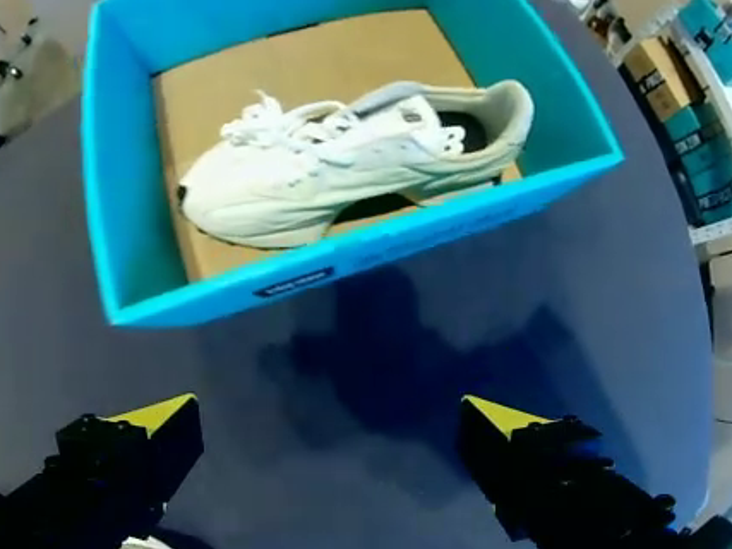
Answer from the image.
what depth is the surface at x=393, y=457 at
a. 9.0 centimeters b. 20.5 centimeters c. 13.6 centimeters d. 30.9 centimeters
d
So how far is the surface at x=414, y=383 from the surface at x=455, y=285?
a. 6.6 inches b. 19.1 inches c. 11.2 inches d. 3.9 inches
d
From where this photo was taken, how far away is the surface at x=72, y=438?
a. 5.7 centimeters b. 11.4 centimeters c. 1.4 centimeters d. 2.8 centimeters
a
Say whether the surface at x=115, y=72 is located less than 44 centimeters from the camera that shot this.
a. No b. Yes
b
